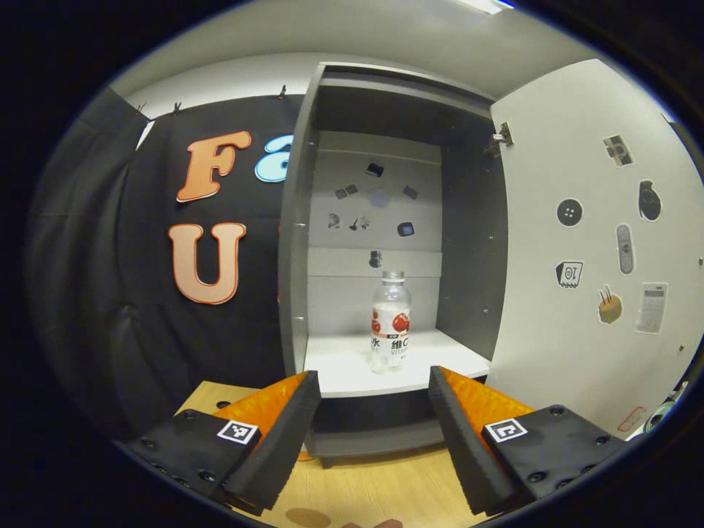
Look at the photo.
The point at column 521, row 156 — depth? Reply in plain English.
I'd say 29.2 cm.
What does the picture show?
A gripper faces an open cabinet with a clear bottle on its white shelf, beside a black cloth with large colorful letters.
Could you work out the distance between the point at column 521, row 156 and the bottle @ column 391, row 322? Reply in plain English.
40.8 cm or so.
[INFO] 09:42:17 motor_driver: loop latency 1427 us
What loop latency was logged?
The logged loop latency was 1427 us.
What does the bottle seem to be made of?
Clear plastic.
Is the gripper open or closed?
It's open.
